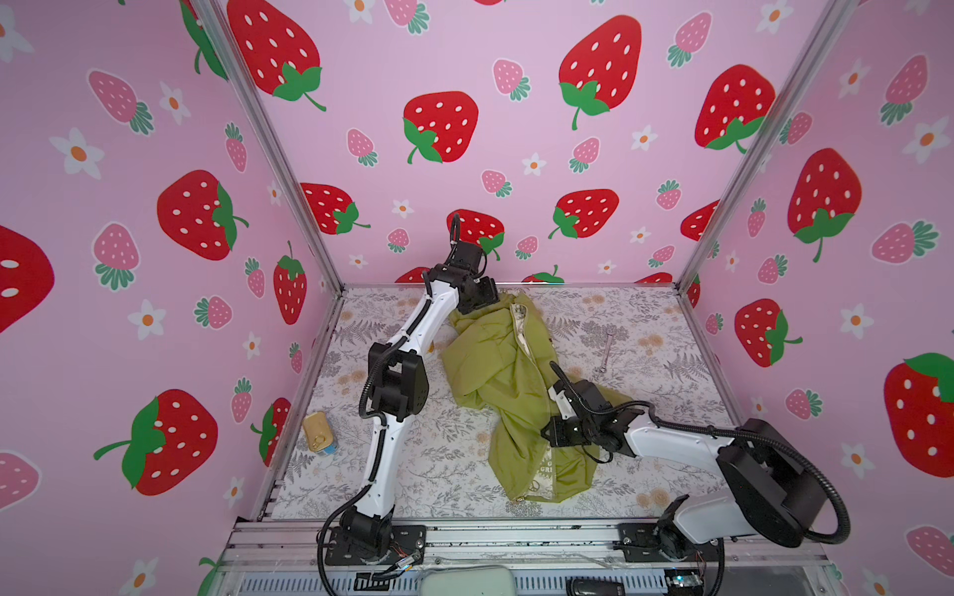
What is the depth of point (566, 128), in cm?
88.5
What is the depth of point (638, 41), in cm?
75.5
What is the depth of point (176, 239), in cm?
63.4
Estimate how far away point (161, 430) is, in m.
0.611
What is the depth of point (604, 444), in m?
0.675
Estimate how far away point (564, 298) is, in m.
1.214
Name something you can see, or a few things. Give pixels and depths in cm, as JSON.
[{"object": "aluminium base rail", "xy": [641, 544], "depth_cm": 75.1}, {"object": "black device on rail", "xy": [593, 587], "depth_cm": 72.7}, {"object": "white device on rail", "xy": [489, 579], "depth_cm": 68.5}]
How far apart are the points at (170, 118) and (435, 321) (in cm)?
57.8
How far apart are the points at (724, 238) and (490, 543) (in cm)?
104.7
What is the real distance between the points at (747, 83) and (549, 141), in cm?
44.5
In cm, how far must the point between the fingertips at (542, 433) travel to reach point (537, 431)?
1.4
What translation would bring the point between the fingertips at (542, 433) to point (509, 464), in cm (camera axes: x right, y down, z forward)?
-8.4, 5.5, -5.2
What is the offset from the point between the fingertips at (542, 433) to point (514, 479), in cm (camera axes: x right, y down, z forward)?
-7.4, 8.1, -6.9
